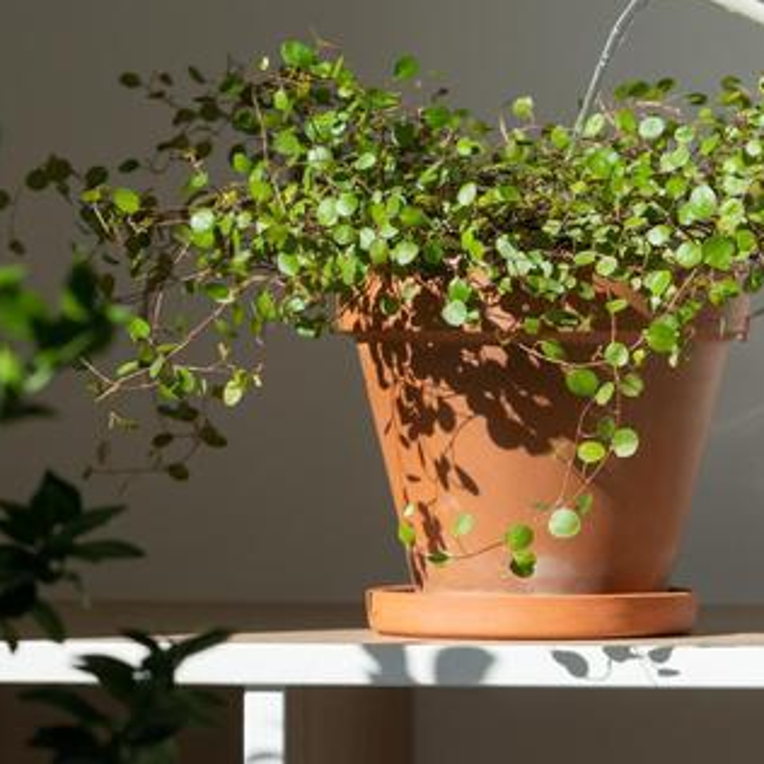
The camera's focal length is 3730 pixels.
From the camera's viewpoint, the closer of the terracotta saucer at <528, 615> and the surface at <363, 557> is the terracotta saucer at <528, 615>.
Looking through the camera, the trailing vine at <484, 238> is about 1.61 metres away.
Between the surface at <487, 245> and the surface at <136, 6>, the more distant from the lens is the surface at <136, 6>.
From the look of it, the terracotta pot at <523, 470> is 1.62 metres from the camera.
The distance from the camera to the surface at <356, 170> comes out to 1.61 metres.
